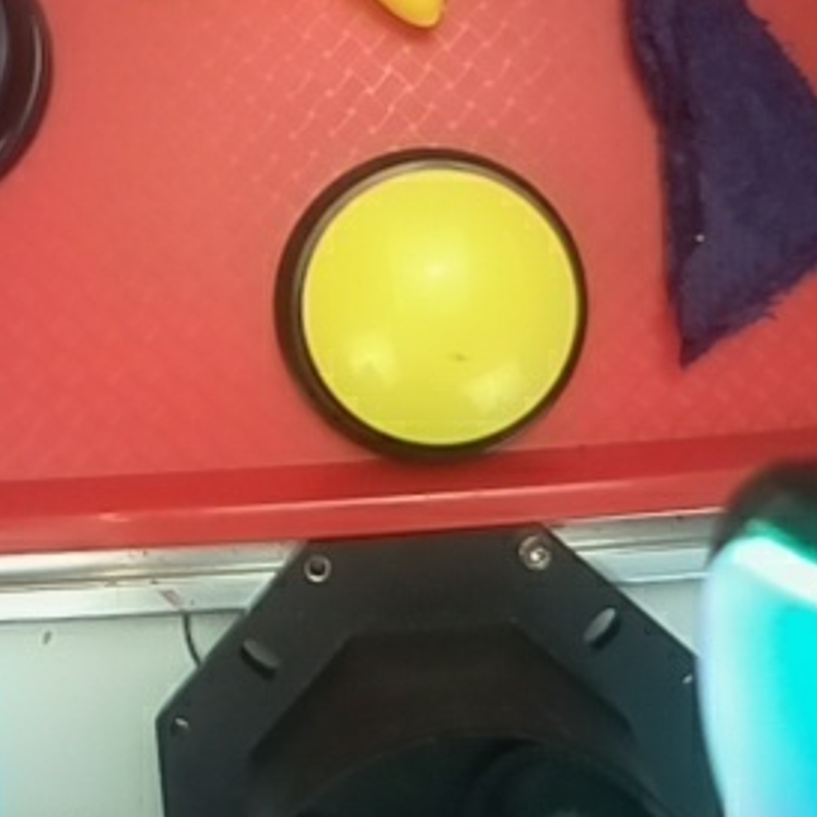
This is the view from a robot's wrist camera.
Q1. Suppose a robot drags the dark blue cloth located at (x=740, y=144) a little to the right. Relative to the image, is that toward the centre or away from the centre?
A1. away from the centre

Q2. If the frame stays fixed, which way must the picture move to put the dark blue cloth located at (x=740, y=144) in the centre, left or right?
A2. left

